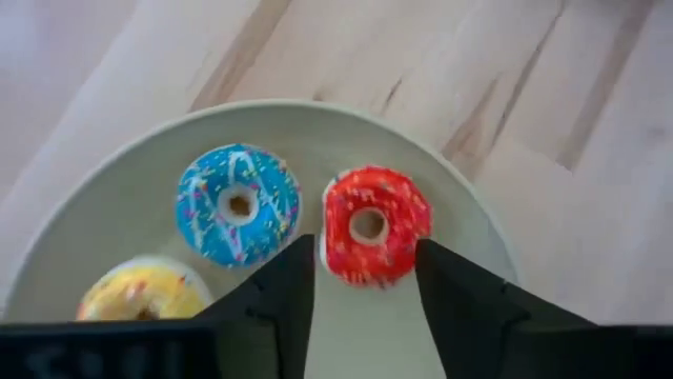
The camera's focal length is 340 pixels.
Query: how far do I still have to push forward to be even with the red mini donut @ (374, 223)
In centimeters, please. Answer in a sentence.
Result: The fingertips would come level with the red mini donut @ (374, 223) after a forward move of 3.7 cm.
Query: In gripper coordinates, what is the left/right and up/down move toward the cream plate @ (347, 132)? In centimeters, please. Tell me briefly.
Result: You'd move 0.7 cm to the left and 2.9 cm up.
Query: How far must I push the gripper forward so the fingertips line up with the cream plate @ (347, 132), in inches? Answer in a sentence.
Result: The remaining forward travel before the fingers are even with the cream plate @ (347, 132) is 2.1 in.
